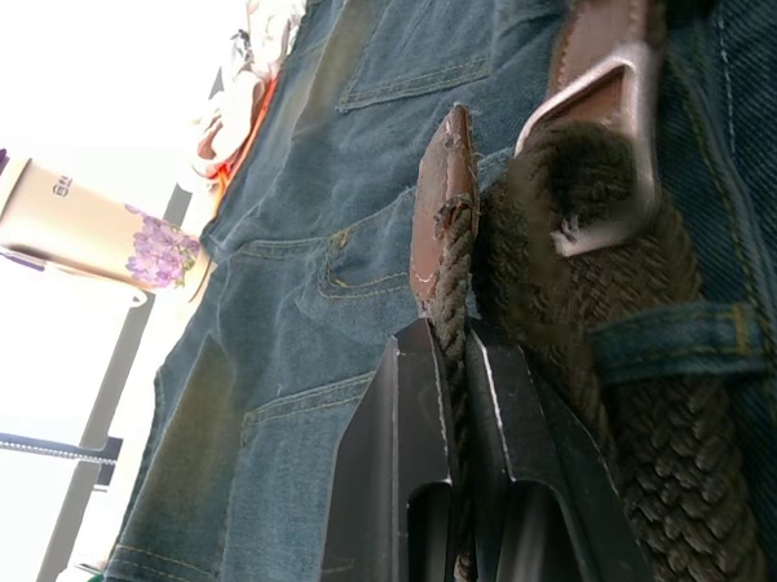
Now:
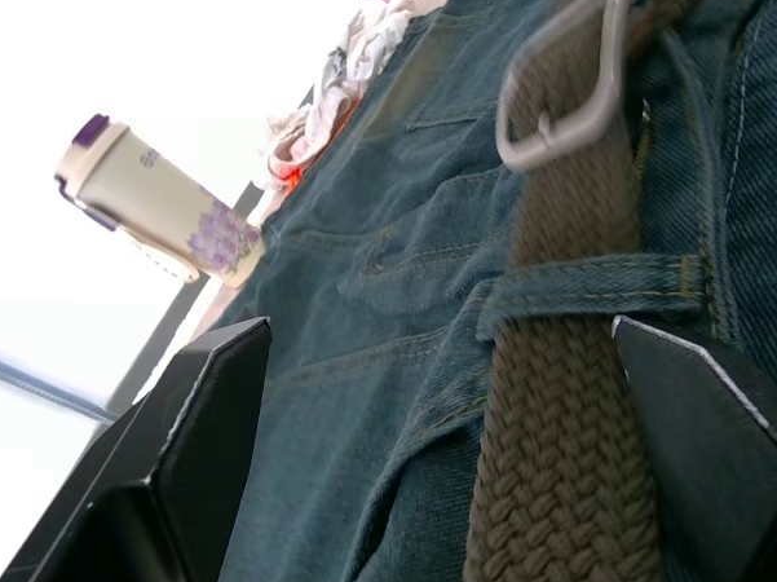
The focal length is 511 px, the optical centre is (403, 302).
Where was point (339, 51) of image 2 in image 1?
[241, 33]
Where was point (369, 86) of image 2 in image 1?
[280, 66]
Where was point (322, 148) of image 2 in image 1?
[245, 139]
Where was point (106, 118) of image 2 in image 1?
[3, 151]
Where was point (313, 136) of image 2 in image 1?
[233, 127]
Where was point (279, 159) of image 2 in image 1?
[203, 158]
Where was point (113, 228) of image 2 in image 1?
[41, 267]
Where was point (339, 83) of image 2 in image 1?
[248, 67]
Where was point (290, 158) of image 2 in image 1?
[213, 155]
